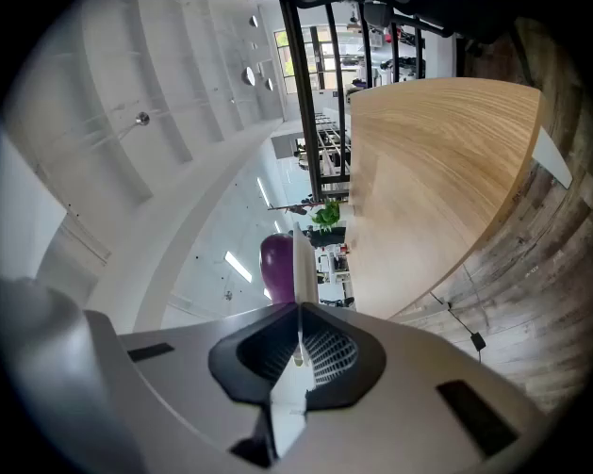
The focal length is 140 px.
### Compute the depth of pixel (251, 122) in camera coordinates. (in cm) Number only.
430.0

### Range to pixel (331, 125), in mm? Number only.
2774

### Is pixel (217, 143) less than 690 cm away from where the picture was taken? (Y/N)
Y.

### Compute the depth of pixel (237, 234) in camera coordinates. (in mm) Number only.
3773

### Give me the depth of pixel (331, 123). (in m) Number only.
2.856

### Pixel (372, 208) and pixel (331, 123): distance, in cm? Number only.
361.9

